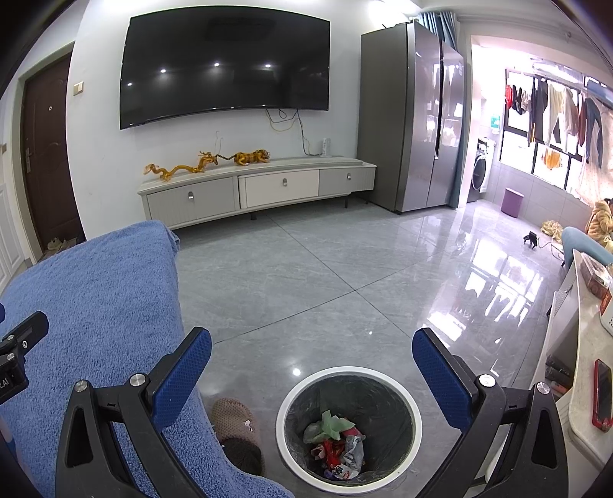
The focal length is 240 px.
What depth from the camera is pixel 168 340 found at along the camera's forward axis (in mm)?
213

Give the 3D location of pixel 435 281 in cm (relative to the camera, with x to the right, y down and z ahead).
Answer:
(64.1, 10.8, 110.6)

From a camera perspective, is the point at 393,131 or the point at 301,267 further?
the point at 393,131

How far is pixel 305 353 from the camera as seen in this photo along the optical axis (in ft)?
2.436

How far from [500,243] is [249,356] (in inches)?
83.39

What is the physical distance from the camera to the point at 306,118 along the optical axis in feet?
5.440

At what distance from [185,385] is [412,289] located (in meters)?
1.113

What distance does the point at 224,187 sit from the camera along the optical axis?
1346 mm

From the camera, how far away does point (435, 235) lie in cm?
159.4

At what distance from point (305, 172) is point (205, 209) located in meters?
0.729

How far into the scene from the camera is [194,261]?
1187 mm

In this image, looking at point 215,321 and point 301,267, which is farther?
point 301,267

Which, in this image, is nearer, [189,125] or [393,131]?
[189,125]

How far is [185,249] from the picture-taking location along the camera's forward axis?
130.1 centimetres

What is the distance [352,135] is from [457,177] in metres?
1.220

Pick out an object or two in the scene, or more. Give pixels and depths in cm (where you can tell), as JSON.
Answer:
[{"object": "round white-rimmed trash bin", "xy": [285, 406], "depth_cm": 34.1}, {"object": "blue cloth", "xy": [95, 306]}, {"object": "grey fridge", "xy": [414, 114], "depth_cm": 141.3}, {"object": "white counter", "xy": [586, 387]}, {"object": "brown slipper", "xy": [238, 433], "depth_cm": 41.7}, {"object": "TV cabinet", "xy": [260, 189], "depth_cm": 148.6}]

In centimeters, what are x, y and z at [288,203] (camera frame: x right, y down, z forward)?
(-16.5, -41.2, 164.9)

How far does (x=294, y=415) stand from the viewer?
360mm
